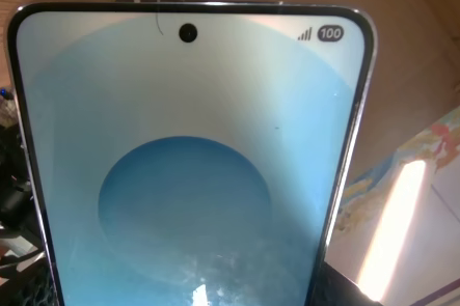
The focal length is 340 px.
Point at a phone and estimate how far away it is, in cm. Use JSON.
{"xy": [190, 99], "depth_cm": 7.1}
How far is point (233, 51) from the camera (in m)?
0.067
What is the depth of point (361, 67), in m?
0.068
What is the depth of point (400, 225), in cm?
252.3
